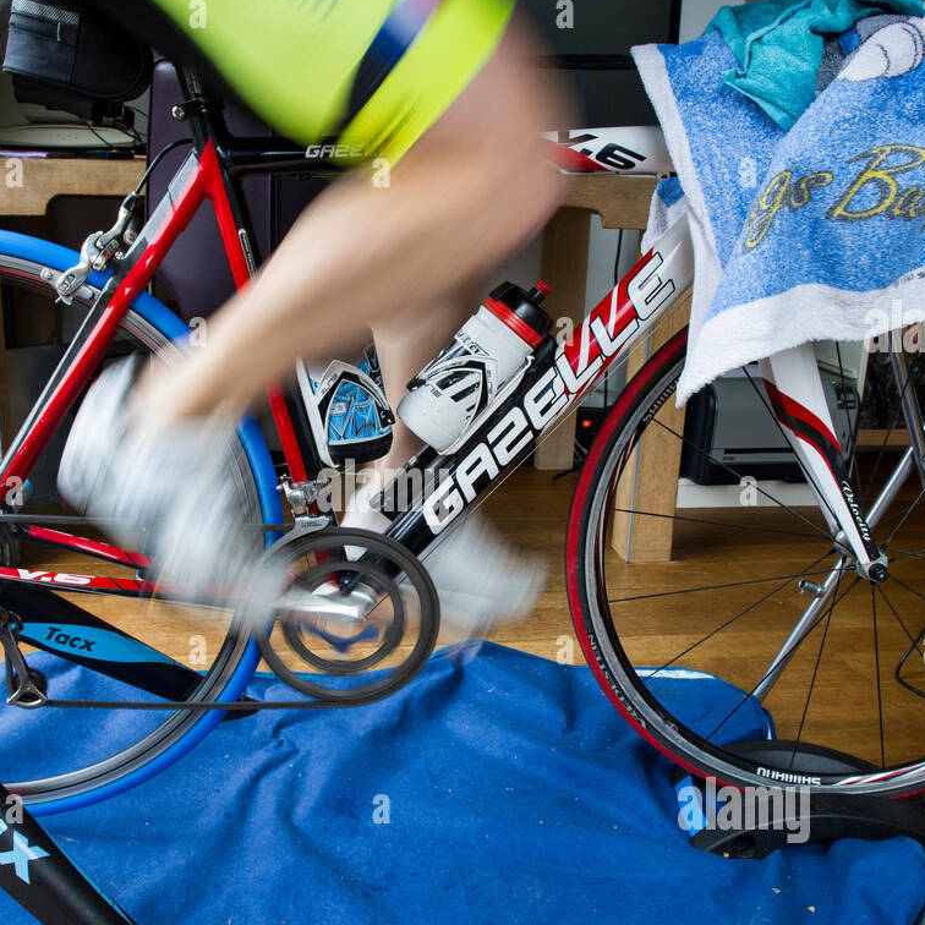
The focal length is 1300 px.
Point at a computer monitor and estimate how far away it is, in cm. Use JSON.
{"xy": [600, 40], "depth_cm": 207.1}
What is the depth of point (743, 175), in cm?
127.3
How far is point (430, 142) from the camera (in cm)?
123.4
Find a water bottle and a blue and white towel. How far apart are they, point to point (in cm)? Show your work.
Water bottle: pixel (476, 365), depth: about 135.4 cm
Blue and white towel: pixel (838, 190), depth: about 122.0 cm
Difference in the image plane: about 36.0 cm
Depth difference = 135.4 - 122.0 = 13.4 cm
Straight-line distance = sqrt(difference in the image plane^2 + depth difference^2) = sqrt(36.0^2 + 13.4^2) = 38.4 cm
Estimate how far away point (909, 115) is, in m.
1.20
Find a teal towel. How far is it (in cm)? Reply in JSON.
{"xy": [797, 39], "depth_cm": 125.9}
